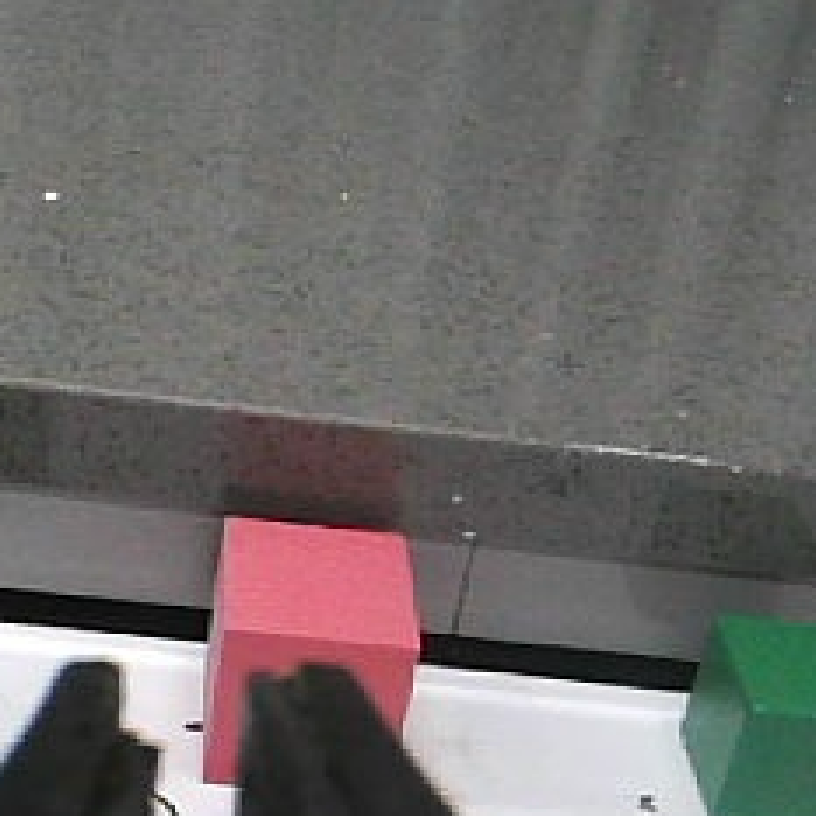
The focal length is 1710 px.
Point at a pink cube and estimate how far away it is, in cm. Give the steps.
Position in the image: (306, 593)
Edges: (208, 650), (414, 659)
Span in pixels = √((414 - 208)² + (659 - 650)²) = 206 px
Physical span ≈ 6.1 cm
Distance = focal length × physical span / span in pixels = 1710 × 6.1 / 206 = 50.6 cm
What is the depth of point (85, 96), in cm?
78.5
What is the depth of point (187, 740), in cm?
54.8
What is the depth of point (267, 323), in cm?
60.4
